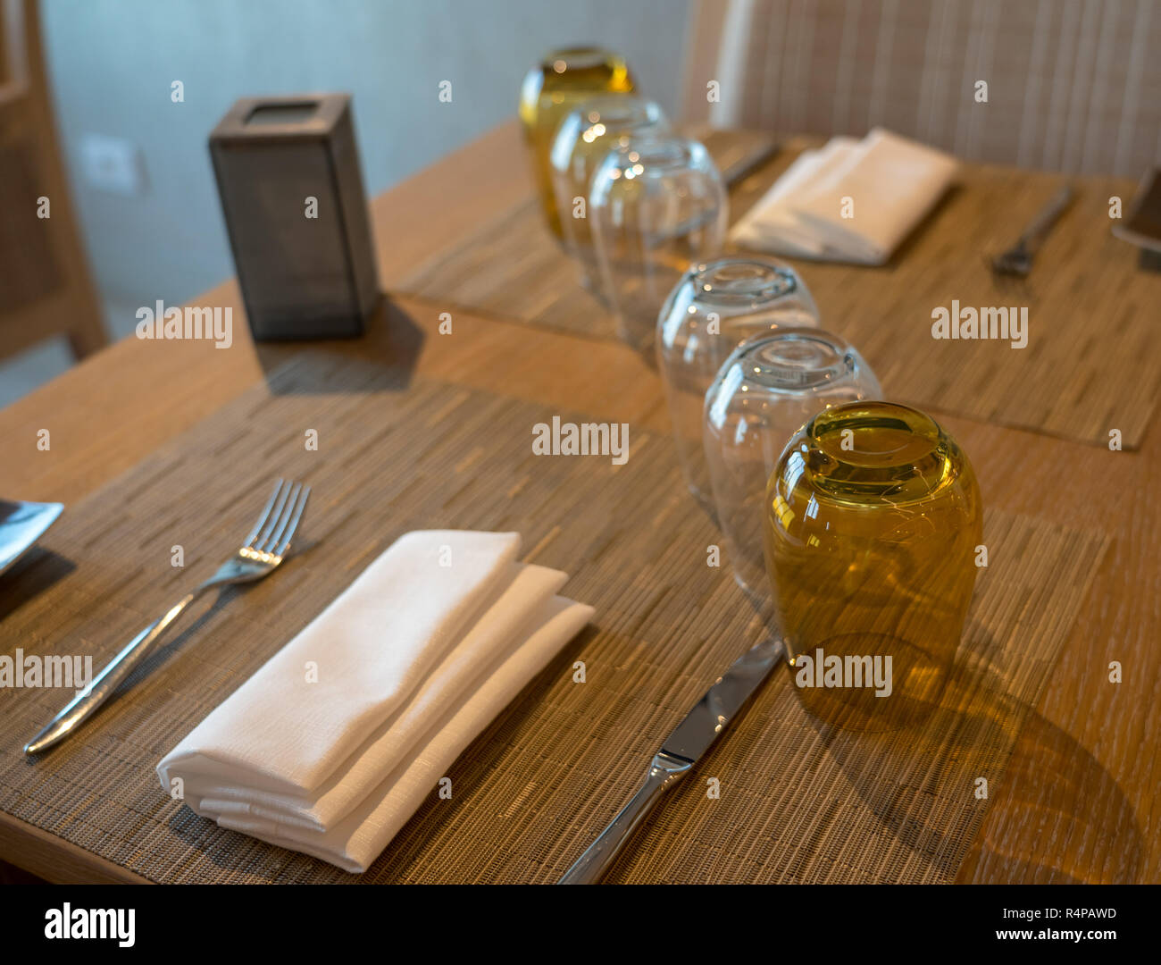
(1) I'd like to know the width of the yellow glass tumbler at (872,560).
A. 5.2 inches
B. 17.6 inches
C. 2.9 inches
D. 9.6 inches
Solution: C. 2.9 inches
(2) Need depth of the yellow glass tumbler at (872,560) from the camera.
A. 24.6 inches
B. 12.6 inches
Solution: A. 24.6 inches
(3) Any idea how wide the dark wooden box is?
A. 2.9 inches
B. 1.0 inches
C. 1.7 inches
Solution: A. 2.9 inches
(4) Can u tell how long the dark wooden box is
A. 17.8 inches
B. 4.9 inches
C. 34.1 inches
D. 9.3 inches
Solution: B. 4.9 inches
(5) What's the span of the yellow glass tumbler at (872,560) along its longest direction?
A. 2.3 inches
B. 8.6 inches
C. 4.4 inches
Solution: C. 4.4 inches
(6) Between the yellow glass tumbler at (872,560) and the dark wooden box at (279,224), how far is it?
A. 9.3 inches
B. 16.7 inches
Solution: B. 16.7 inches
